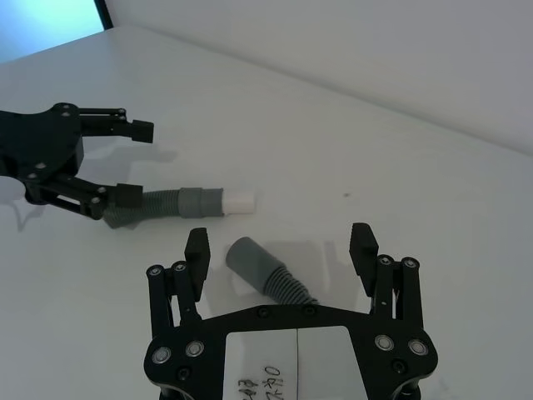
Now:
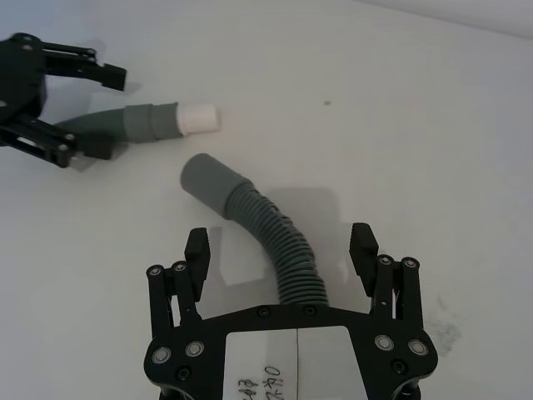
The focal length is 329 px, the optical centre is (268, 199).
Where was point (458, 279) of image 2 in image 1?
[457, 366]
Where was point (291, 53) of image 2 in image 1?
[317, 148]
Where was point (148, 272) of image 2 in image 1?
on the gripper
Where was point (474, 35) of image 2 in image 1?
[471, 146]
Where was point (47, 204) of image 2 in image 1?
[103, 264]
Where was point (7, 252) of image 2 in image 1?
[66, 306]
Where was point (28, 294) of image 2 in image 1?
[83, 347]
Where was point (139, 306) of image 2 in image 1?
hidden
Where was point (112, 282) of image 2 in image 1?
hidden
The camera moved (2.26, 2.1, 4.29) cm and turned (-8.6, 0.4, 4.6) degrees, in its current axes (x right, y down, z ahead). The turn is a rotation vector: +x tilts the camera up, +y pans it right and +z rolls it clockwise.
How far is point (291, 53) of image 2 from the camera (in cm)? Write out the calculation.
Same point in image 1: (317, 148)
Lens distortion: small
With the camera's turn undone = (317, 148) rotated by (8.6, -0.4, -4.6) degrees = (310, 92)
Disparity in y = 92 - 53 = 39 px
Pixels from centre = 92 - 199 = -107 px
Depth = (focal length * move down - pixels from centre * move ahead) / disparity = (329 * 2.1 - (-107) * 4.29) / 39 = (690.9 - (-459.03)) / 39 = 1149.93 / 39 = 29.5 cm
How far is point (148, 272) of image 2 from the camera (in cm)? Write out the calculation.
Same point in image 1: it moves with the camera, so can't triangulate
Estimated depth ≈ 14.9 cm
